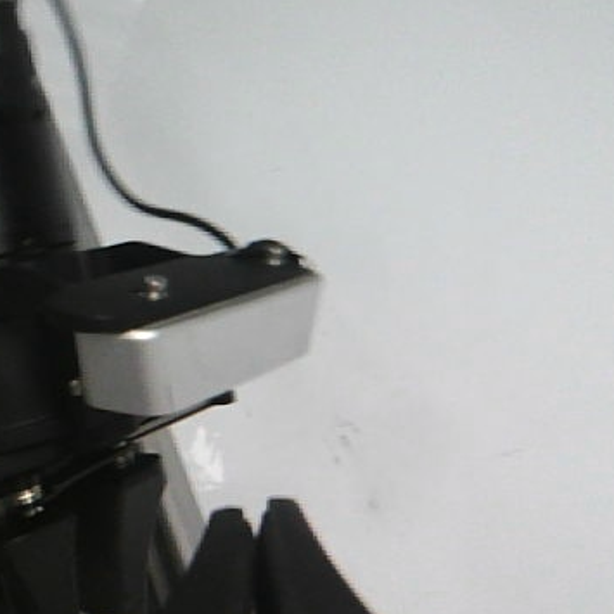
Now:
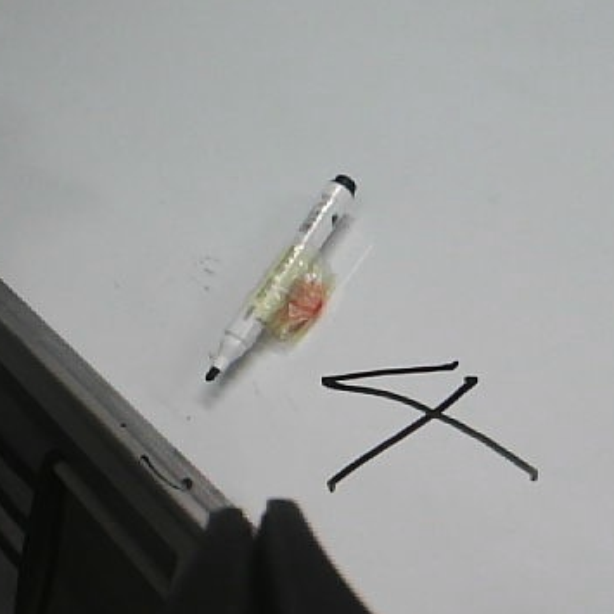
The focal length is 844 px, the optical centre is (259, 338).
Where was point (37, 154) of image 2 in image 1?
[216, 219]
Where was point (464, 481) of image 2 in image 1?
out of view
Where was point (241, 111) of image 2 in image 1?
[435, 261]
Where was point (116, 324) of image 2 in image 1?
[234, 456]
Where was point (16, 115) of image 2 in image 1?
[209, 163]
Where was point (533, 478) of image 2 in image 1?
out of view
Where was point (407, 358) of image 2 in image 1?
out of view
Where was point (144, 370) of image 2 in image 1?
hidden
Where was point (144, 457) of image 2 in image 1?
out of view
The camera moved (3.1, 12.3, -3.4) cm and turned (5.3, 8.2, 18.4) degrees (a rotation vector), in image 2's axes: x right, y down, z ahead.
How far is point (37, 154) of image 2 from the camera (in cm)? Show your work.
Same point in image 1: (216, 219)
Lens distortion: small
Corrected for the turn = (216, 219) rotated by (-5.3, -8.2, -18.4) degrees = (72, 334)
Shift in y = 334 - 154 = 180 px
Pixels from centre = 334 - 338 = -4 px
Depth = (focal length × move down - pixels from centre × move ahead) / shift = (844 × 12.3 - (-4) × (-3.4)) / 180 = (10381.2 - 13.6) / 180 = 10367.6 / 180 = 57.6 cm
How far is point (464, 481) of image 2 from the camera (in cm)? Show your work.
Same point in image 1: out of view, so can't triangulate
Estimated depth ≈ 35.9 cm
